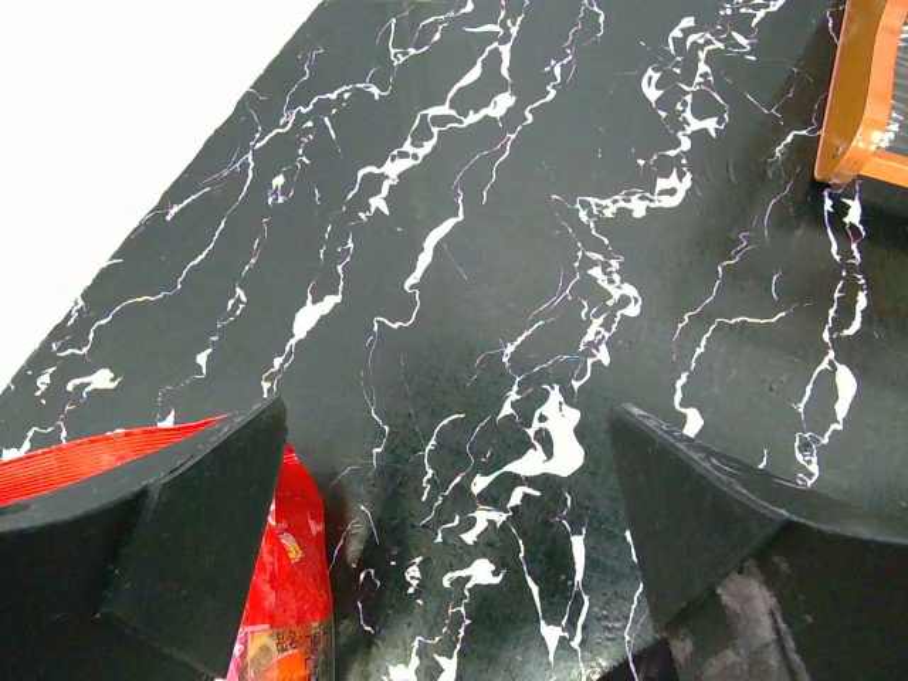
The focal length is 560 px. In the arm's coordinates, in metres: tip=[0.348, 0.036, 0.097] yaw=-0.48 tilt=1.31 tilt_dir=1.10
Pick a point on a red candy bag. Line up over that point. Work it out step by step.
Red candy bag: at (285, 641)
Going straight down, the gripper lands at: (454, 483)
Gap right in the image ~ -0.047 m
Gap up in the image ~ -0.057 m
Image right, in the arm's axes = (cos(yaw), sin(yaw)) = (cos(-0.48), sin(-0.48)) = (0.887, -0.462)
Image up, in the arm's axes = (-sin(yaw), cos(yaw)) = (0.462, 0.887)
Move = gap right * image right + gap up * image up = -0.047 * (0.887, -0.462) + (-0.057) * (0.462, 0.887) = (-0.068, -0.029) m
New position = tip + move = (0.348, 0.036) + (-0.068, -0.029) = (0.280, 0.007) m
Length of the move = sqrt((-0.068)**2 + (-0.029)**2) = 0.074 m
Lined up before the move (within 0.02 m)? 0.074 >= 0.02, so no
